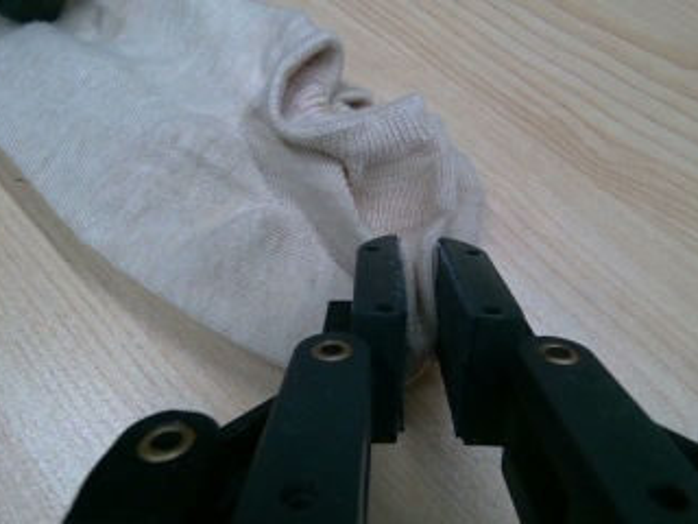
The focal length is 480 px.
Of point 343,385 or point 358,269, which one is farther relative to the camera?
point 358,269

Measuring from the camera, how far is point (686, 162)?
14.0cm

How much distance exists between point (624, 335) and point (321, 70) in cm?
10.2

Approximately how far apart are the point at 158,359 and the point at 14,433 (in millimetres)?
31

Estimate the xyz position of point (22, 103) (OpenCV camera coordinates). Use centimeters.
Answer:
(-8.2, -4.0, 12.4)

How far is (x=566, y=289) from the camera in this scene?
0.119 meters

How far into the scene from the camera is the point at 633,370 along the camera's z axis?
0.356 feet

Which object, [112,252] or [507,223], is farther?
[507,223]

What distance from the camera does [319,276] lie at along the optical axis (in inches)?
4.01

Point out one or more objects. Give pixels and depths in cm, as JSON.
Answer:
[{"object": "sock", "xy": [201, 164], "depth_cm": 10.8}]

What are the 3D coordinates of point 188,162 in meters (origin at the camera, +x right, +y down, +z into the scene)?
(-0.036, -0.022, 0.108)

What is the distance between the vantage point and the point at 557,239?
12.6 cm

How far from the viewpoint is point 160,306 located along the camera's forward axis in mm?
101

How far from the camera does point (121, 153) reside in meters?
0.111

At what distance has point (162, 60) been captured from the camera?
0.133 m

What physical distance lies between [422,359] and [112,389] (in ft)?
0.226

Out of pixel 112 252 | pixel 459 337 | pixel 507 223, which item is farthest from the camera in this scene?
pixel 507 223

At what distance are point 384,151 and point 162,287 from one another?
0.179 feet
